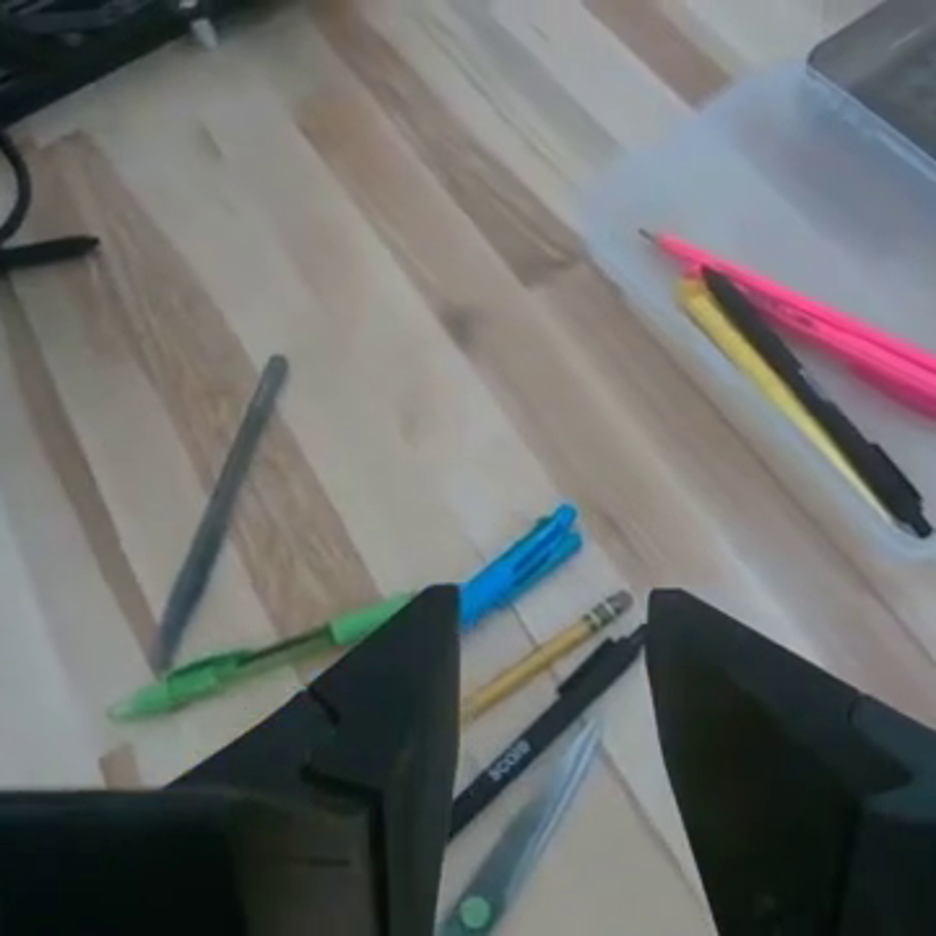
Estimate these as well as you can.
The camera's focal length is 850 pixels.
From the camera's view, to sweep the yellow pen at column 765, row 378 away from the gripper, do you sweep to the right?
Yes.
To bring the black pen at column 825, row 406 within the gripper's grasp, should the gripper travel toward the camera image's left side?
No.
